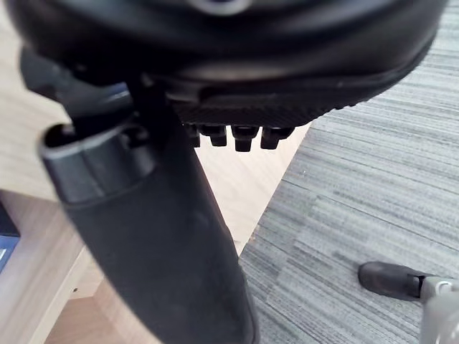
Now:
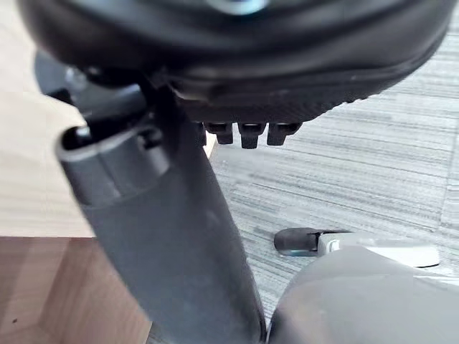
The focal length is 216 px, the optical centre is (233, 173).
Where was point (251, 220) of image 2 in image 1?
[330, 242]
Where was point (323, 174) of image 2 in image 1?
[430, 207]
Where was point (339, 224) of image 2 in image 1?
[445, 270]
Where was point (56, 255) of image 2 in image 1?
hidden
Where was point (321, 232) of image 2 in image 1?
[425, 275]
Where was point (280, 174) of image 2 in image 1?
[373, 198]
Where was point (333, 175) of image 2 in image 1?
[443, 210]
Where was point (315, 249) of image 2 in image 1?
[417, 295]
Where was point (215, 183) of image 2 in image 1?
moved
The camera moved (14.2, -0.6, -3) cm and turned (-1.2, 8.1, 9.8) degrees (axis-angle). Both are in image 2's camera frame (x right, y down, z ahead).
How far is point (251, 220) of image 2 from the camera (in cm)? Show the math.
Match in image 1: (330, 242)
Lens distortion: small
With the camera's turn undone = (330, 242) rotated by (1.2, -8.1, -9.8) degrees = (304, 220)
Disparity in x = 304 - 251 = 53 px
Pixels from centre = 304 - 233 = 71 px
Depth = (focal length * move right - pixels from centre * move ahead) / disparity = (216 * 14.2 - 71 * (-3)) / 53 = (3067.2 - (-213)) / 53 = 3280.2 / 53 = 61.9 cm
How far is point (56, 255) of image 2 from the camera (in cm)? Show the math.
Match in image 1: hidden, so can't triangulate
Depth by eye ≈ 66.8 cm
